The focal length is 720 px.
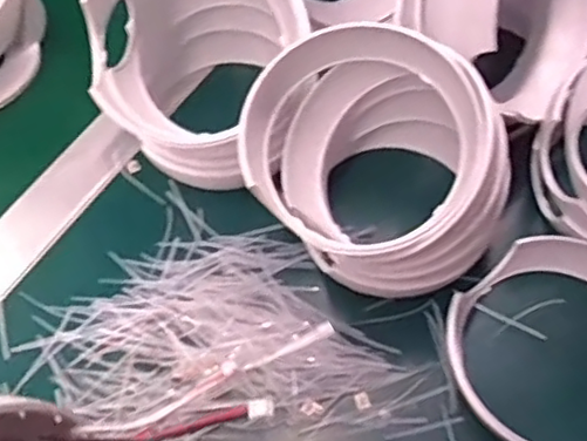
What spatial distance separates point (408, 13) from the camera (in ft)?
1.343

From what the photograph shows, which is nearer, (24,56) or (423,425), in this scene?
(423,425)

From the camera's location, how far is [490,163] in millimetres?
333

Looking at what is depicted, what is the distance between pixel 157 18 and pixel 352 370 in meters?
0.242

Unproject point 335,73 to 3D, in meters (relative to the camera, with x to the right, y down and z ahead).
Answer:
(0.023, -0.078, 0.382)

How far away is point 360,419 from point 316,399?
25 mm

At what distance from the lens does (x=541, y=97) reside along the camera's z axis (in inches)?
16.37

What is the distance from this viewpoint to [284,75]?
1.200 feet

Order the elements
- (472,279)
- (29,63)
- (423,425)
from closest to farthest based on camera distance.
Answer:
(423,425)
(472,279)
(29,63)

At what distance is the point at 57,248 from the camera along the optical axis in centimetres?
44.1

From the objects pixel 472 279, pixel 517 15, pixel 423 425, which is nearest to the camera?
pixel 423 425

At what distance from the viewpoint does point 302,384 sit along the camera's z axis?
1.261 ft

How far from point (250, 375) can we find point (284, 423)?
31 mm

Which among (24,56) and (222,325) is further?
(24,56)

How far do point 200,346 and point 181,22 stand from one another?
0.208 meters

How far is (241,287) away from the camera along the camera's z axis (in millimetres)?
411

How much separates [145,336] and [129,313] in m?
0.017

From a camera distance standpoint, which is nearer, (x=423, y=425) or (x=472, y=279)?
(x=423, y=425)

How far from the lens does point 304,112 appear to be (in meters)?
0.390

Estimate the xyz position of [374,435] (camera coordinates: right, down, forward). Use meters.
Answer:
(0.042, 0.110, 0.373)

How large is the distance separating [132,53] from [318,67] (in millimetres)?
132

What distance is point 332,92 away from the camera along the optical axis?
15.29 inches

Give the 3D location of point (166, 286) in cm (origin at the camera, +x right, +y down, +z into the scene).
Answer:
(-7.2, 3.8, 41.6)
